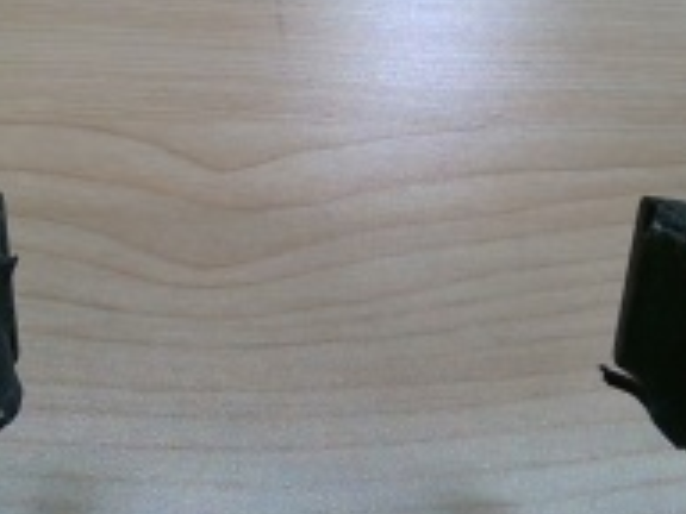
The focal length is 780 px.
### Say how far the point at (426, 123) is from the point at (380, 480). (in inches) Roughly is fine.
3

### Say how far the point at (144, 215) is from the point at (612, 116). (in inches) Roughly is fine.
4

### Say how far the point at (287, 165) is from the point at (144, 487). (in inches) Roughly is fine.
3

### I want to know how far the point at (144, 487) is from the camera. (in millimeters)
112

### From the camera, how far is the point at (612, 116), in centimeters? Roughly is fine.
18

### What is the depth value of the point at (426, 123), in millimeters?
172

